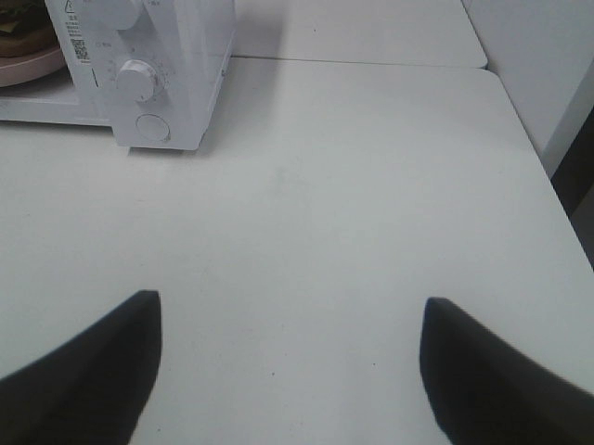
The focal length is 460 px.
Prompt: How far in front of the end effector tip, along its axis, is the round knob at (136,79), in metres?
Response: 0.371 metres

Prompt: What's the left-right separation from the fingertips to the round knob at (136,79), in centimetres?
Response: 15.1 centimetres left

